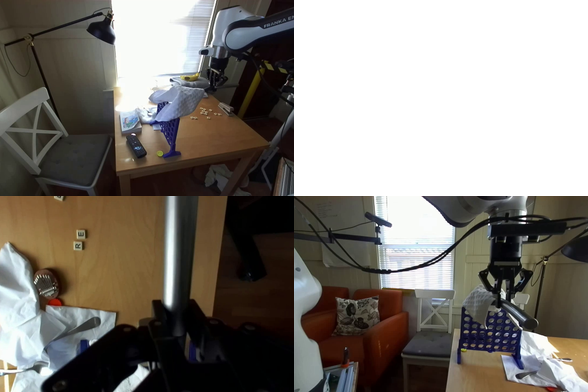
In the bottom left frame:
Camera-to-kalimba at <46, 283> range? Say it as you would aloud.
Answer: forty-eight centimetres
Would you say the kalimba at <46, 283> is wider than 2.6 centimetres?
Answer: yes
What's the span of the kalimba at <46, 283> along its longest direction? Say it as you would aloud.
Answer: seven centimetres
